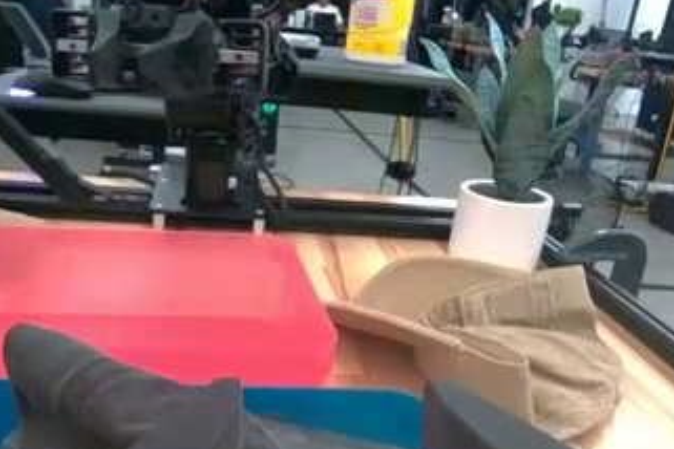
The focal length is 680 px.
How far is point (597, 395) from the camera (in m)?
0.455
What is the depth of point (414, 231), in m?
0.771
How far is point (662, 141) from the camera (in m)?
3.526
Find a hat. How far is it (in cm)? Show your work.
Position in the image: (435, 305)
Endpoints: (387, 268), (619, 376)
Size in the image = sqrt((619 - 387)^2 + (376 - 268)^2) = 256 px
Physical size ≈ 20.3 cm
Distance = focal length * physical size / size in the image = 680 * 20.3 / 256 = 53.9 cm
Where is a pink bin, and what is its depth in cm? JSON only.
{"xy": [192, 301], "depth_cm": 54.2}
